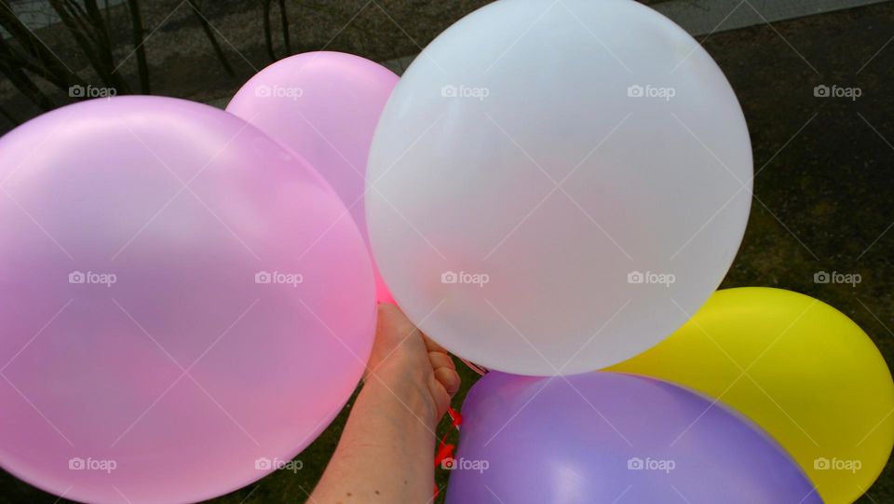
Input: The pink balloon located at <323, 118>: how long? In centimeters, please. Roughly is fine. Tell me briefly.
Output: From one end to the other, the pink balloon located at <323, 118> is roughly 27 cm.
